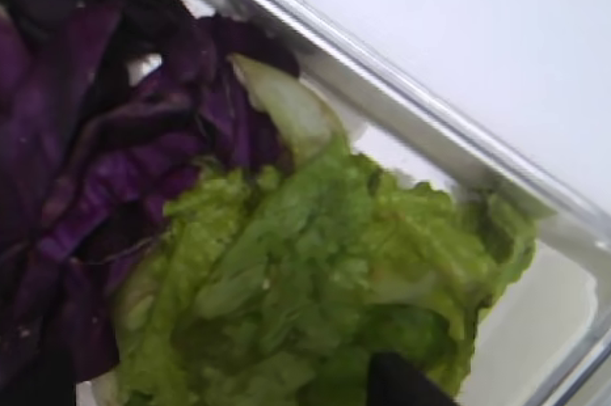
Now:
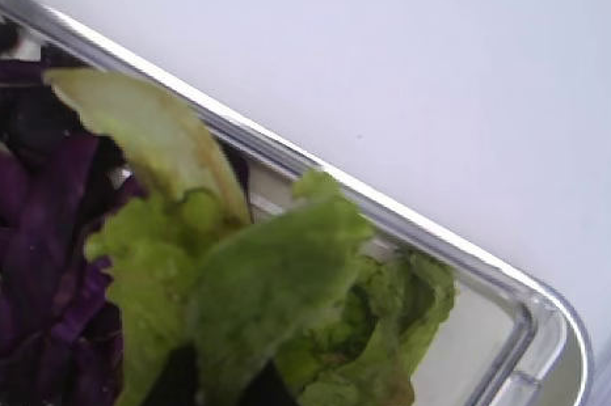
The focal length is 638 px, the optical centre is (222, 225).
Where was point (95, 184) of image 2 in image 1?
[106, 72]
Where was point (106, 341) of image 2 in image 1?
[101, 266]
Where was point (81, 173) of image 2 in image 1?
[93, 56]
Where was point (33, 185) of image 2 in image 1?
[33, 64]
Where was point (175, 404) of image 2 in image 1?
on the gripper
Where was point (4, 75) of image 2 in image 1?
out of view
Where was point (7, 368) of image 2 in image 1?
out of view
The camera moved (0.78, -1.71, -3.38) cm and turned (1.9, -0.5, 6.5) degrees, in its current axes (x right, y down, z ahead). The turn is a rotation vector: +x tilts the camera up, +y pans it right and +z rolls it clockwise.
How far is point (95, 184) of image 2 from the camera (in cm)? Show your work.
Same point in image 1: (106, 72)
Lens distortion: small
Corrected for the turn = (106, 72) rotated by (-1.9, 0.5, -6.5) degrees = (97, 108)
Parallax in y = 108 - 184 = -76 px
Pixels from centre = 108 - 225 = -117 px
Depth = (focal length · move down - pixels from centre · move ahead) / parallax = (638 · (-1.71) - (-117) · (-3.38)) / (-76) = (-1090.98 - 395.46) / (-76) = -1486.44 / (-76) = 19.6 cm
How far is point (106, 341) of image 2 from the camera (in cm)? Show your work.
Same point in image 1: (101, 266)
Lens distortion: small
Corrected for the turn = (101, 266) rotated by (-1.9, 0.5, -6.5) degrees = (113, 300)
Parallax in y = 300 - 341 = -41 px
Pixels from centre = 300 - 225 = 75 px
Depth = (focal length · move down - pixels from centre · move ahead) / parallax = (638 · (-1.71) - 75 · (-3.38)) / (-41) = (-1090.98 - (-253.5)) / (-41) = -837.48 / (-41) = 20.4 cm
